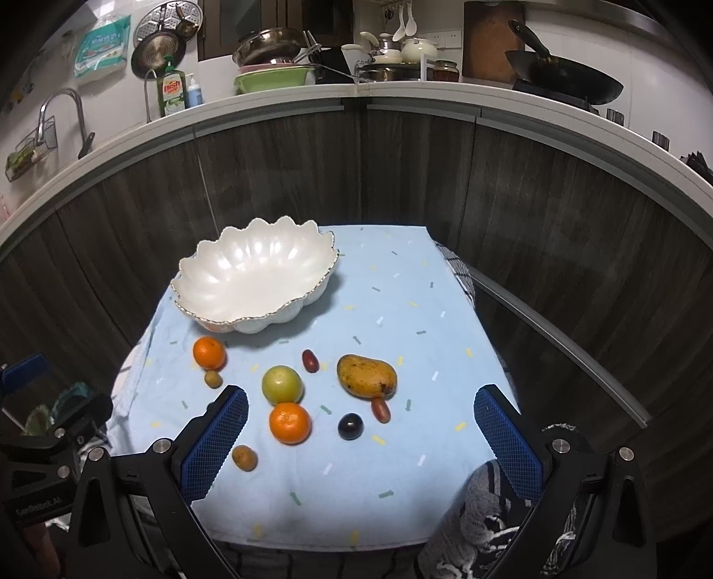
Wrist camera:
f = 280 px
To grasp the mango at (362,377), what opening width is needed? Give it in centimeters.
4.5 centimetres

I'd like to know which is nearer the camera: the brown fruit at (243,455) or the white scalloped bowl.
The brown fruit

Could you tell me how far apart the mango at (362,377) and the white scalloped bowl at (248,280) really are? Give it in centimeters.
29.6 centimetres

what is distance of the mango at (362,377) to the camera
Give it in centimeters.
29.5 centimetres

